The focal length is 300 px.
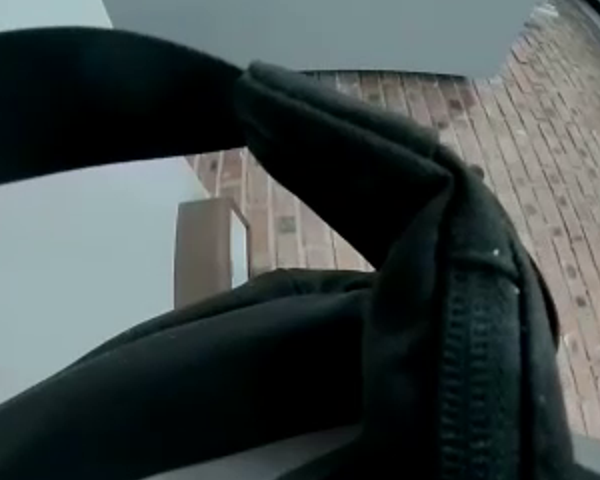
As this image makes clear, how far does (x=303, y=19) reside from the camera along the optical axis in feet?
2.05

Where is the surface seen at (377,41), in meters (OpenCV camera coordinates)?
(0.145, -0.482, 0.660)

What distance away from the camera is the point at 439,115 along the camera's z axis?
740mm

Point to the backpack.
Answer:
(467,363)

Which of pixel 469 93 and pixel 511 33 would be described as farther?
pixel 469 93

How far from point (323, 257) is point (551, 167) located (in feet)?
2.21

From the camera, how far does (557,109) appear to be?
2.353ft

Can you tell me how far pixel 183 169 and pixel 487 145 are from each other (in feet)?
2.34

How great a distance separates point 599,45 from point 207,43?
1.74 m

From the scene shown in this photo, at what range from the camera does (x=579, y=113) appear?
704mm

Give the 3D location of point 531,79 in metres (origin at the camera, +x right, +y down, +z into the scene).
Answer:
(0.734, -0.604, 0.781)

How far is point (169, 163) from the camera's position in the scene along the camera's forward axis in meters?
0.55

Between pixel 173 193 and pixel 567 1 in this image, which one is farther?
pixel 567 1

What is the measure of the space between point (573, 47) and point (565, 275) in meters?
1.20

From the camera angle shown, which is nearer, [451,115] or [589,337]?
[589,337]

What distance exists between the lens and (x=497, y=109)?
73.2 centimetres

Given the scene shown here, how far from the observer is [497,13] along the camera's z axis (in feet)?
1.70

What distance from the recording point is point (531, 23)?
3.084 ft
